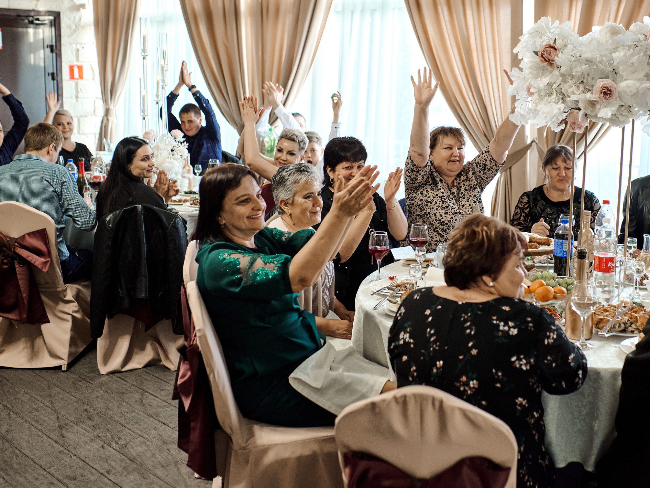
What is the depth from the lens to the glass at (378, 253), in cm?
354.1
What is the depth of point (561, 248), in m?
3.35
